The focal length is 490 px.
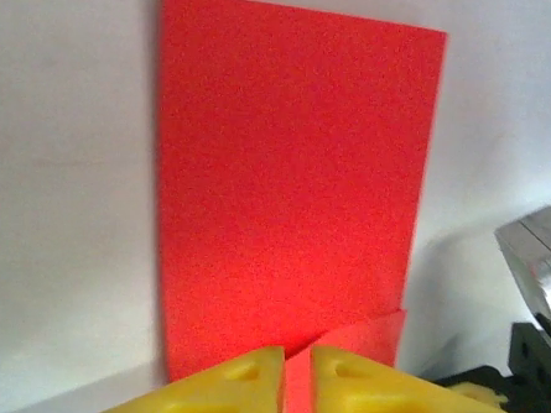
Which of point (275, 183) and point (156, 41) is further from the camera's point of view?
point (275, 183)

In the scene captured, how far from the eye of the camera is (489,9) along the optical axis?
0.623ft

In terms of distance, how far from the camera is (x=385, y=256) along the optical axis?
17.8cm

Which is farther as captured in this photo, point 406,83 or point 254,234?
point 406,83

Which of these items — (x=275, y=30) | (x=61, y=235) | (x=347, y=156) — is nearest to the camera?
(x=61, y=235)

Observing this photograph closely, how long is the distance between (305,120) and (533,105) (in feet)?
0.521

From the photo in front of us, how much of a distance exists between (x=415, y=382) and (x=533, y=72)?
20.7 cm

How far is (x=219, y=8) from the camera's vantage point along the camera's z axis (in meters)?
0.110

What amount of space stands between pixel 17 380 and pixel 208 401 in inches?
2.04

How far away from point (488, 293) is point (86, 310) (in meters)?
0.209

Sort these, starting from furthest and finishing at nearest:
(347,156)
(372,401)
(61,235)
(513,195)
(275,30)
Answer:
(513,195)
(347,156)
(275,30)
(61,235)
(372,401)

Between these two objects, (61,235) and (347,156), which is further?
(347,156)

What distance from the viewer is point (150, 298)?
0.117 meters

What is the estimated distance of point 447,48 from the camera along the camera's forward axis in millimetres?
176

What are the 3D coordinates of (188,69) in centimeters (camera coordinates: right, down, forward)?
(-1.9, -3.1, 10.9)

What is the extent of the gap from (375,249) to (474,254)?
82 millimetres

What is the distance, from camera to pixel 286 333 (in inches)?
5.95

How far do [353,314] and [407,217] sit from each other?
0.042 m

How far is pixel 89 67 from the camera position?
9.6cm

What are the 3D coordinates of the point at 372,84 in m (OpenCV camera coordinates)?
(0.030, -0.038, 0.151)

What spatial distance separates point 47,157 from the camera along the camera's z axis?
95 mm

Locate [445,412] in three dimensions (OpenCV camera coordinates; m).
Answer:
(0.023, 0.028, 0.066)

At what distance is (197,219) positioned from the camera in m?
0.120
